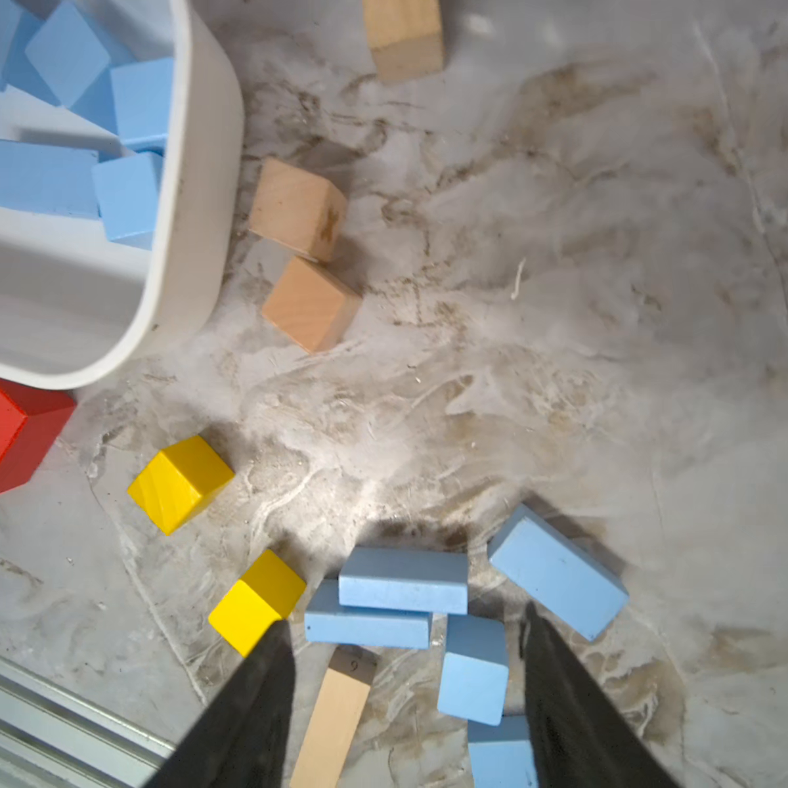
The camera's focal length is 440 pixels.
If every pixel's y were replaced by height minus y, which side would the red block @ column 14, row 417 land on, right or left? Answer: Left.
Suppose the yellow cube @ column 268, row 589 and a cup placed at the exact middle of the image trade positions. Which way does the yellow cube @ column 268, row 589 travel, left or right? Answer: Right.
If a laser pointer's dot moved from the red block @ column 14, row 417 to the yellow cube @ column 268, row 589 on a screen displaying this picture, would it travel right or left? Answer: Right.
